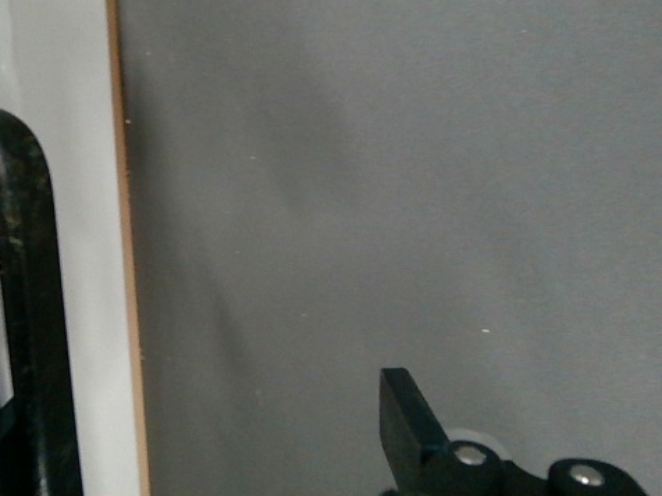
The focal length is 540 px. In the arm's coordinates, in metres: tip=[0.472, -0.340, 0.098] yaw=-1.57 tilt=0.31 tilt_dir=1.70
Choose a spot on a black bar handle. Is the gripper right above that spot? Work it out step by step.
Black bar handle: at (20, 278)
Going straight down, the gripper lands at: (304, 298)
Offset right in the image ≈ -0.021 m
Offset up in the image ≈ 0.054 m
Image right, in the arm's axes = (cos(yaw), sin(yaw)) = (cos(-1.57), sin(-1.57)) = (0.001, -1.000)
Image up, in the arm's axes = (-sin(yaw), cos(yaw)) = (1.000, 0.001)
Move = offset right × image right + offset up × image up = -0.021 × (0.001, -1.000) + 0.054 × (1.000, 0.001) = (0.054, 0.021) m
Target = tip + move = (0.472, -0.340) + (0.054, 0.021) = (0.526, -0.319) m
Distance to move = √(0.054² + 0.021²) = 0.058 m
Lined up (within 0.02 m)? 0.058 ≥ 0.02, so no
